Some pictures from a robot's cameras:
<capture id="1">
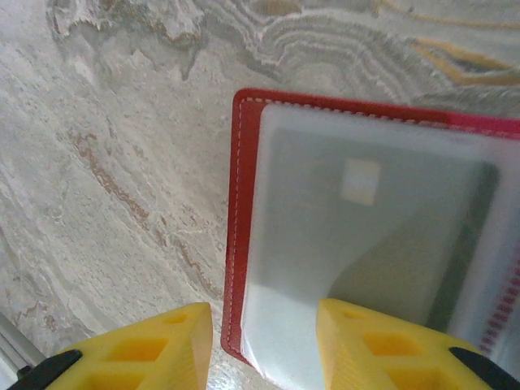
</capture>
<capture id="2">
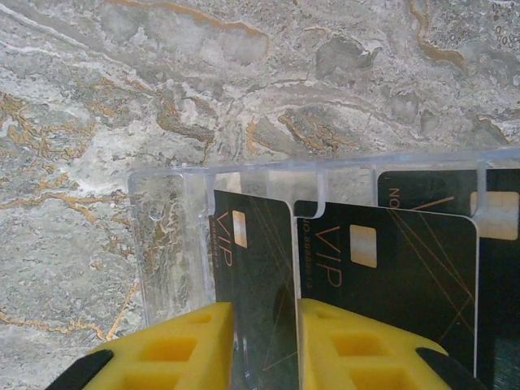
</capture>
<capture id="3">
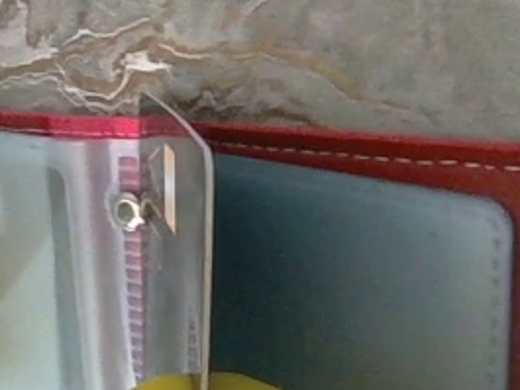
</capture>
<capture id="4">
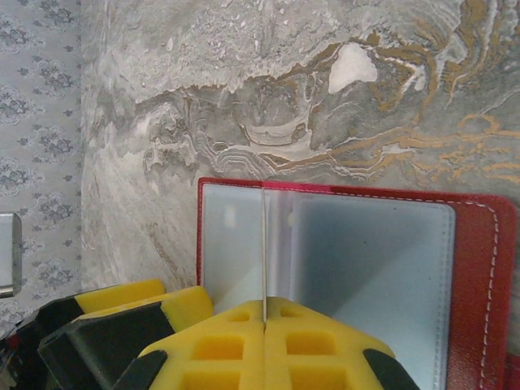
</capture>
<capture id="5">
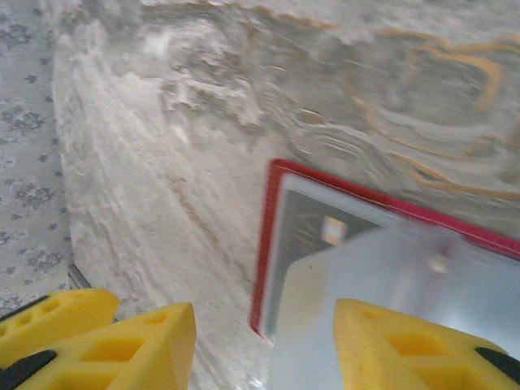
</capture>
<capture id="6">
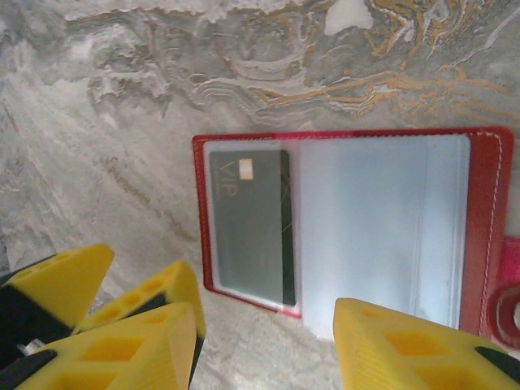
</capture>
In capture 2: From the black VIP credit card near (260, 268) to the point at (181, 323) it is 3 cm.
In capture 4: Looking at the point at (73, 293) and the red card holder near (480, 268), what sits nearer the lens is the red card holder near (480, 268).
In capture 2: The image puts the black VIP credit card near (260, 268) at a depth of 10 cm.
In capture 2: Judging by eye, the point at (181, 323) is 8 cm from the camera.
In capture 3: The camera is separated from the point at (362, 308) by 10 cm.
